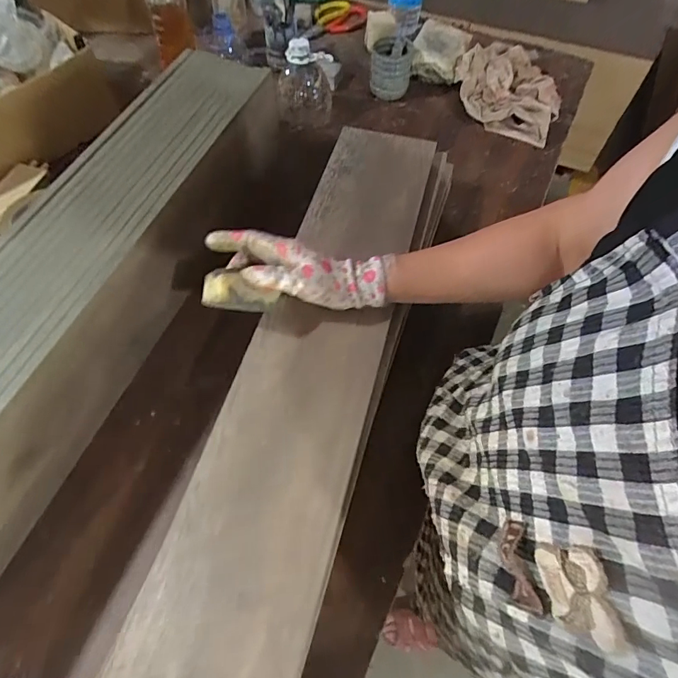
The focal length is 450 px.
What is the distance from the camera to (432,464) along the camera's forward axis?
37.6 centimetres

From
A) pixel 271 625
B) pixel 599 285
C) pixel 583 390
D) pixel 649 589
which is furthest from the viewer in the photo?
pixel 271 625

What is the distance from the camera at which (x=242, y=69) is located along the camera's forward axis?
610 millimetres

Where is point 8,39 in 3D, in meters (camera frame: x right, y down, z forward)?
(-0.477, -0.433, 0.643)

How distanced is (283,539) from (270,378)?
5.89 inches

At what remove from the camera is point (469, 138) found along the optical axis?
73.9 centimetres

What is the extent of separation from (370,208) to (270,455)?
328mm

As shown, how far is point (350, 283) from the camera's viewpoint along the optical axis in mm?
440

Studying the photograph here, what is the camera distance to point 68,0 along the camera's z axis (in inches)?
34.05

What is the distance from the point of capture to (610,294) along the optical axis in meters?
0.24

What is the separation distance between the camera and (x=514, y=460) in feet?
0.92

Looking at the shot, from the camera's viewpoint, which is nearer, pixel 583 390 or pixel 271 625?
pixel 583 390

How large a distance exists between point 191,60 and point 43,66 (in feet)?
0.92

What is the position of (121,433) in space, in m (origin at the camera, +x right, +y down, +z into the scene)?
(-0.244, 0.106, 0.499)

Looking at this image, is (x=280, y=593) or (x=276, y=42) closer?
(x=280, y=593)

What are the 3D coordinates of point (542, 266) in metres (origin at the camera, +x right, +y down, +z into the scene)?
(0.194, -0.069, 0.424)

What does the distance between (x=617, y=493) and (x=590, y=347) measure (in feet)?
0.24

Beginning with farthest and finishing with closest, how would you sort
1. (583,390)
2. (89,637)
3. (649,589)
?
(89,637)
(583,390)
(649,589)

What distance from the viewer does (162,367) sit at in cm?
55.2

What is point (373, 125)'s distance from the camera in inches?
30.61

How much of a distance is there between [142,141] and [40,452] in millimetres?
370

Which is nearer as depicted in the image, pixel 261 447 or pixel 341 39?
pixel 261 447

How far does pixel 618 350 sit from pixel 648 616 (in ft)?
0.38
